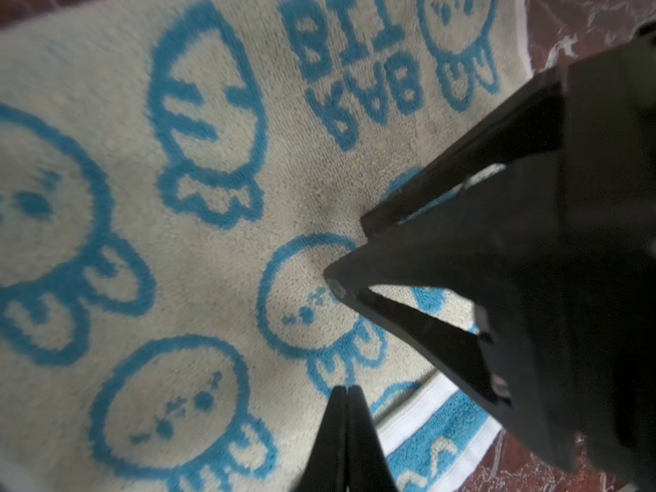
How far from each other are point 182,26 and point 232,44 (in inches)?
0.62

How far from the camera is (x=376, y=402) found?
0.447 feet

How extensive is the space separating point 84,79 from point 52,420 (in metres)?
0.102

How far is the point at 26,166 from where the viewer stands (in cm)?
8.8

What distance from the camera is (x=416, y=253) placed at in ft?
0.196

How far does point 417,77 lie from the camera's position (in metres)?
0.128

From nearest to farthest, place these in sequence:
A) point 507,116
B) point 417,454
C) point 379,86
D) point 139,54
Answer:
1. point 507,116
2. point 139,54
3. point 379,86
4. point 417,454

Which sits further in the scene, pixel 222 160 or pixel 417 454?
pixel 417 454

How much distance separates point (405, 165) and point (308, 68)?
58 millimetres

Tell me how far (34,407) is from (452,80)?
0.204 m

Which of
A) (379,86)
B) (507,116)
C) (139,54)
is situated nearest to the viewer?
(507,116)

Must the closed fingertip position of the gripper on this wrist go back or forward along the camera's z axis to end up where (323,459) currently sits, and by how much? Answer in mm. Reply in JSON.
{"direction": "back", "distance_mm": 30}

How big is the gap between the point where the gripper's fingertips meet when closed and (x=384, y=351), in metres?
0.046

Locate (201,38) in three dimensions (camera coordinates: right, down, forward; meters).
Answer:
(-0.044, -0.068, 0.100)

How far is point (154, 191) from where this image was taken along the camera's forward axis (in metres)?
0.099

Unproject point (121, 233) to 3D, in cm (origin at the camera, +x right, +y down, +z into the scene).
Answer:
(-6.9, -0.4, 9.7)

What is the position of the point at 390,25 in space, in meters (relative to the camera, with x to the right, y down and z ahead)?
(0.029, -0.093, 0.122)

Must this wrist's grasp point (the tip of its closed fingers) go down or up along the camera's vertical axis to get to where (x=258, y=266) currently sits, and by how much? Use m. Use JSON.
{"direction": "up", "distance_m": 0.043}

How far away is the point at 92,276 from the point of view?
96 mm

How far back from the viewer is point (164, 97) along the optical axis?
9.8 cm

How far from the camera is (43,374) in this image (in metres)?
0.094

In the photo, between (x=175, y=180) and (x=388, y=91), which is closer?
(x=175, y=180)

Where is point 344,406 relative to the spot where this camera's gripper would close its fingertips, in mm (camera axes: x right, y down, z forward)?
(-1, -6, -13)

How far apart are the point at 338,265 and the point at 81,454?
4.13 inches

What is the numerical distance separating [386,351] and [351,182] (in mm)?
79

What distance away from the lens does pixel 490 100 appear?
5.69 inches

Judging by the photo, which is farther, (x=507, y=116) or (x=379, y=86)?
(x=379, y=86)
